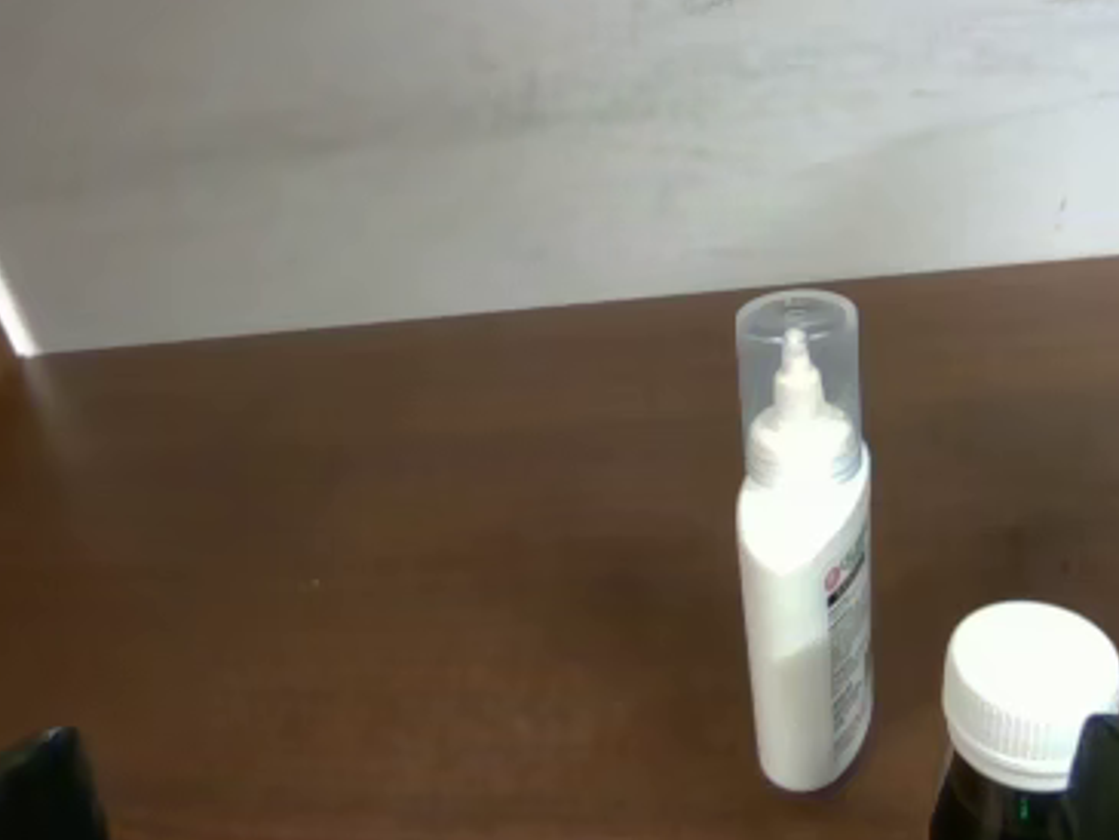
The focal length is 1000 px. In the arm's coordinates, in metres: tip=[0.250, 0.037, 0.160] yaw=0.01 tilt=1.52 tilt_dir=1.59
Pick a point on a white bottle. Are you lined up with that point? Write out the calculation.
White bottle: at (804, 495)
Where the gripper would land if lowered vertically: below the picture
Error right in the picture ≈ 0.043 m
Error up in the picture ≈ 0.139 m
Picture right, in the arm's axes = (cos(yaw), sin(yaw)) = (cos(0.01), sin(0.01)) = (1.000, 0.010)
Picture up, in the arm's axes = (-sin(yaw), cos(yaw)) = (-0.010, 1.000)
Move = error right × picture right + error up × picture up = 0.043 × (1.000, 0.010) + 0.139 × (-0.010, 1.000) = (0.042, 0.139) m
Goal = tip + move = (0.250, 0.037) + (0.042, 0.139) = (0.292, 0.176) m
Length of the move = √(0.042² + 0.139²) = 0.145 m
Lined up (within 0.02 m)? 0.145 ≥ 0.02, so no
